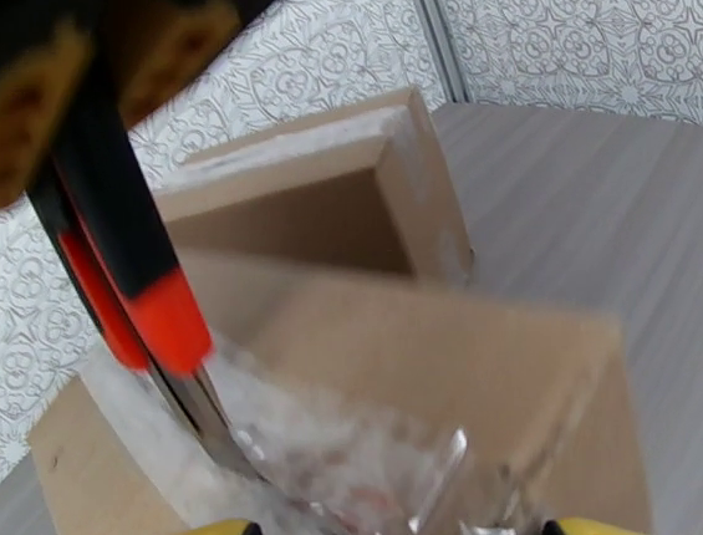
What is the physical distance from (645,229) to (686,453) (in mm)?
220

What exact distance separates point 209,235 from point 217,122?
1.012ft

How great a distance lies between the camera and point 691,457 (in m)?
0.231

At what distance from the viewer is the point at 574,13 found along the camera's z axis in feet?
1.965

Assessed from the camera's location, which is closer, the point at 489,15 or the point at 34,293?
the point at 34,293

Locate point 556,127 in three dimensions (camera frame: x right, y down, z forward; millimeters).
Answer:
(250, -176, 597)

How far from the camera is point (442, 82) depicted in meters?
0.826

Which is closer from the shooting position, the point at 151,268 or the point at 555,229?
the point at 151,268

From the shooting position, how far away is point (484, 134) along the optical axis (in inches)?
25.53

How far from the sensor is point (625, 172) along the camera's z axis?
0.471 meters

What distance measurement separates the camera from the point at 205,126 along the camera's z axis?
603 mm

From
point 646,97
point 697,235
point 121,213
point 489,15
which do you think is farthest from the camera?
point 489,15

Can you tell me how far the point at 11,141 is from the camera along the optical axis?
64 millimetres

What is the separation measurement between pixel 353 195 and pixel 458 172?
12.76 inches

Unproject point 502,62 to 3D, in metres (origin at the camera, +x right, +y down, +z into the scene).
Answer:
(0.229, -0.322, 0.749)

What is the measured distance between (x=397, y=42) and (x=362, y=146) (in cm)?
52.1

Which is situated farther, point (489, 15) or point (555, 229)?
point (489, 15)

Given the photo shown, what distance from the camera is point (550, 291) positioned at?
384 mm

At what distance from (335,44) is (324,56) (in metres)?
0.027

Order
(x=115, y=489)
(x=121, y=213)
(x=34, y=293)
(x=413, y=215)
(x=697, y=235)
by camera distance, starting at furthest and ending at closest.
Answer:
(x=34, y=293)
(x=697, y=235)
(x=413, y=215)
(x=115, y=489)
(x=121, y=213)

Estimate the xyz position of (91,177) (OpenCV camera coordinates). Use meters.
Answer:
(-0.046, -0.016, 0.083)

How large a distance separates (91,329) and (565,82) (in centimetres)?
71.4

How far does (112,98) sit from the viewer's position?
0.273 ft
